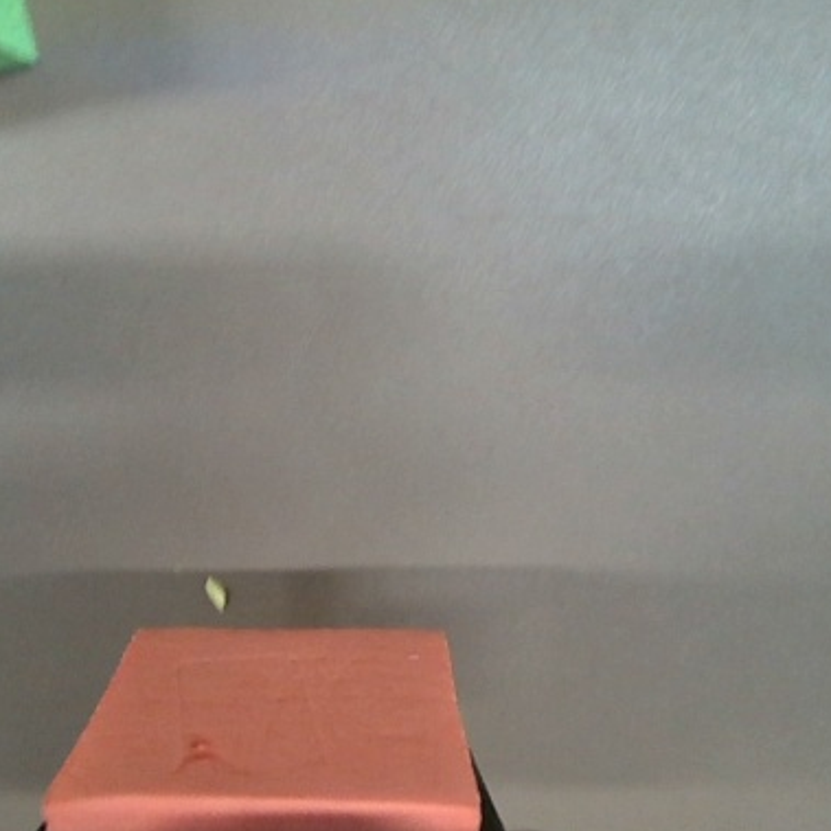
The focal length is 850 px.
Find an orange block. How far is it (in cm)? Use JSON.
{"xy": [262, 805], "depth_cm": 11.7}
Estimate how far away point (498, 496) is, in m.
0.213
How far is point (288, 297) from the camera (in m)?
0.199
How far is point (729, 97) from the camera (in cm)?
18.8
